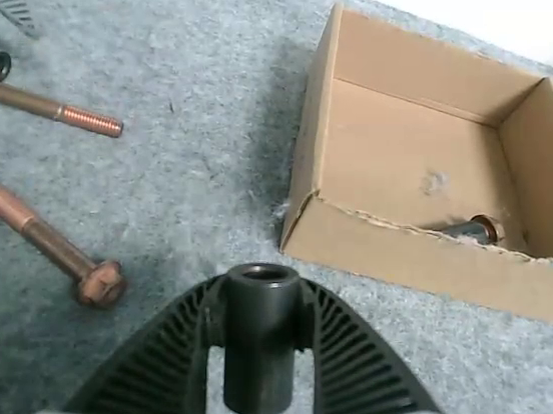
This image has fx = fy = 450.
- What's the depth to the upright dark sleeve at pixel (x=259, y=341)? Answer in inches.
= 4
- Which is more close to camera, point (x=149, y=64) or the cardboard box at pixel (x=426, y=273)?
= cardboard box at pixel (x=426, y=273)
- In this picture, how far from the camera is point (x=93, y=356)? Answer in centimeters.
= 17
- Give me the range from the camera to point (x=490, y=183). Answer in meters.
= 0.29
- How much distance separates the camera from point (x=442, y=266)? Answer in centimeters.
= 20
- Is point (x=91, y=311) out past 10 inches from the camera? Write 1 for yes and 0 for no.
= 0
